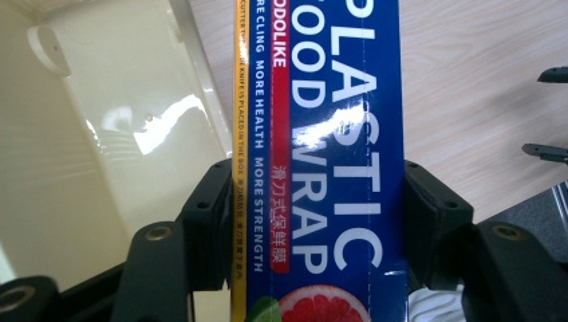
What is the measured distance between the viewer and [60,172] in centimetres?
25.9

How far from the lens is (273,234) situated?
84 millimetres

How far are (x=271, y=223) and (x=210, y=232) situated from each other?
0.020 meters

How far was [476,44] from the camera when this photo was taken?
400 mm

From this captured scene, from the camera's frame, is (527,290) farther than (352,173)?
No

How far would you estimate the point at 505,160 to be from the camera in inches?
16.51

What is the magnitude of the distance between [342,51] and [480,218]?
0.439 m

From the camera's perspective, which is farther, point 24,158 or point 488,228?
point 24,158

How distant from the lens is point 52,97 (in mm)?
287

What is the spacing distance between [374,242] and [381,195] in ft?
0.046

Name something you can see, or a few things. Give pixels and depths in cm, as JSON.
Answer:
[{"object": "box", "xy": [335, 121], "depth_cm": 8.9}]

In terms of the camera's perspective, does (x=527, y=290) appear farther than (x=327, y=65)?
No

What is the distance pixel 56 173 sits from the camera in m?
0.253

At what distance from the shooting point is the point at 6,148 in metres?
0.212

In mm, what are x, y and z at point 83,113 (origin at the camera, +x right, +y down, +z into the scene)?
(-223, -53, 320)

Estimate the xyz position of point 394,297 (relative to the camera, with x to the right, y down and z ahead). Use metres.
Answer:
(0.032, 0.040, 0.084)

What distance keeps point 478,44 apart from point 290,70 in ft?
1.419

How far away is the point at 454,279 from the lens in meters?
0.076
